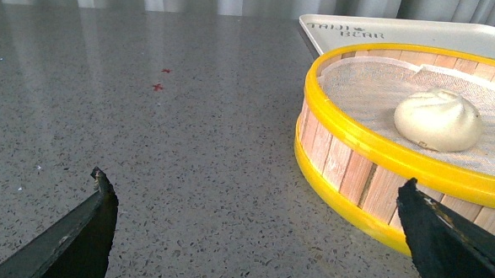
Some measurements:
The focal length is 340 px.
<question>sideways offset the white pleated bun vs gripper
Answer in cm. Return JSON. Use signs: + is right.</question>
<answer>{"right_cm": 14.8}</answer>
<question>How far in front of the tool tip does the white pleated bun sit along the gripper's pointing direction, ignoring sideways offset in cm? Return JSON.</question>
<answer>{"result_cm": 13.9}</answer>
